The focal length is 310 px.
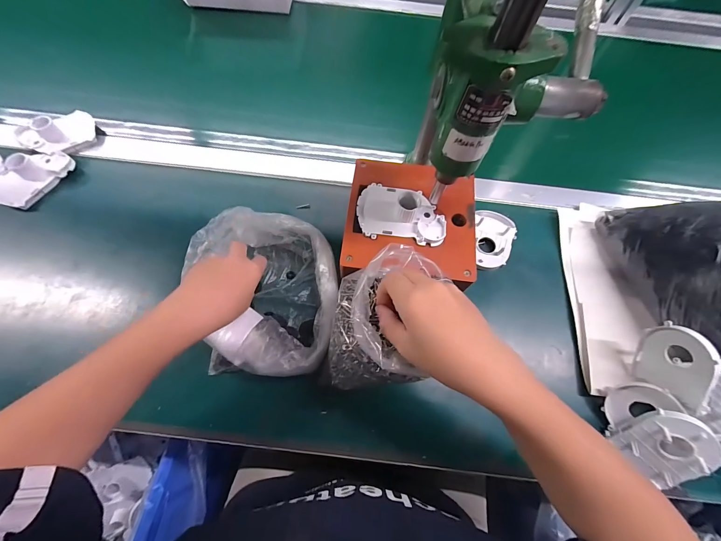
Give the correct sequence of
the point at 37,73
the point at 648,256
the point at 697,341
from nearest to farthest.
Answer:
the point at 697,341
the point at 648,256
the point at 37,73

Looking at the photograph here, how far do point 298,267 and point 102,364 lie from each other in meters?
0.22

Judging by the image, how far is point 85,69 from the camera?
96.9 cm

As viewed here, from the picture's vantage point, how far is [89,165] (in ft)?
1.51

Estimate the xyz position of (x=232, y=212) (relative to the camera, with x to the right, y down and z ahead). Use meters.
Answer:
(-0.154, -0.069, 0.375)

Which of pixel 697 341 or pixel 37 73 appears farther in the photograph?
pixel 37 73

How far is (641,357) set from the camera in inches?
13.89

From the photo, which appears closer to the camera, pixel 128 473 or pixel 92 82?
pixel 128 473

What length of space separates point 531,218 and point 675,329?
0.662ft

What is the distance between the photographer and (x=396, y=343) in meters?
0.25

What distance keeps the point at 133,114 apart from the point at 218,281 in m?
1.20

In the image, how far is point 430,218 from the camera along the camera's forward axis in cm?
36.2

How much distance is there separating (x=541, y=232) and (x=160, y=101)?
4.205 ft

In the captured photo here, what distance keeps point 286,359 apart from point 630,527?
0.31 meters

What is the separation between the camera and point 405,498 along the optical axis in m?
0.29

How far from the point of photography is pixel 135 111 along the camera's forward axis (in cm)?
110.2

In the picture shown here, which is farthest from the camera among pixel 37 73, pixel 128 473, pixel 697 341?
pixel 37 73

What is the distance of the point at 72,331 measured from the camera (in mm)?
371

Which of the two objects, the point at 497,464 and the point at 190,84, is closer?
the point at 497,464

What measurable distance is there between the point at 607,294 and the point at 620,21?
0.60m

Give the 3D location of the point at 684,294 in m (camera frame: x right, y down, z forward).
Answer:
(0.354, 0.026, 0.340)

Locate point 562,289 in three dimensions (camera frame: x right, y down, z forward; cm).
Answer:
(26.7, 2.6, 41.1)

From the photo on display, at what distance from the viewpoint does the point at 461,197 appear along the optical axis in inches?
14.79
